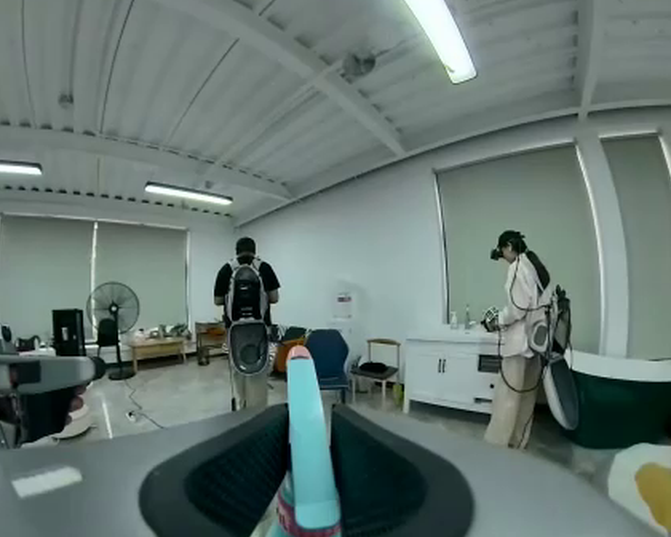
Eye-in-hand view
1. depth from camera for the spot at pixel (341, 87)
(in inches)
64.4 in
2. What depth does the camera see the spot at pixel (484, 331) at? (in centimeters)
190.3 cm
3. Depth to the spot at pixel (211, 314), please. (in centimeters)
420.7 cm
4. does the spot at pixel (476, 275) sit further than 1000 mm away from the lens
yes
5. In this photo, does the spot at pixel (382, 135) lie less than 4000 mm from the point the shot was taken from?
yes
